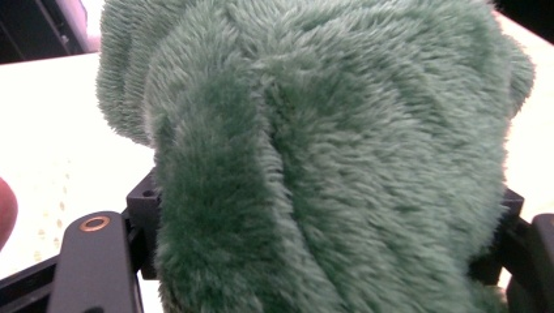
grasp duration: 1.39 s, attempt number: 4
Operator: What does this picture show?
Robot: It shows a fuzzy dark green plush item up close, between the black fingers of a gripper, above a pale surface.
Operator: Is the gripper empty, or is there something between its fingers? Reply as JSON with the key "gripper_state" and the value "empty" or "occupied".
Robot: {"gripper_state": "occupied"}
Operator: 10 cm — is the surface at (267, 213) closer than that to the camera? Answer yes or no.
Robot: yes
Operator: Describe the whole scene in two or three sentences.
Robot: A soft, furry green item fills most of the view, with black gripper parts on both sides of it. Behind it is a bright, pale surface, with dark areas in the upper corners. Part of a rounded reddish-brown object shows at the left edge.
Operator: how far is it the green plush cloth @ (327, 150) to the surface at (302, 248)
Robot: 2 cm
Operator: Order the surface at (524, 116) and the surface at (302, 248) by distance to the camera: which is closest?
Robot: the surface at (302, 248)
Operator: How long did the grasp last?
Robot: 1.39 s
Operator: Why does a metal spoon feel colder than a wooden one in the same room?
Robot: Metal conducts heat away from your hand faster than wood does.
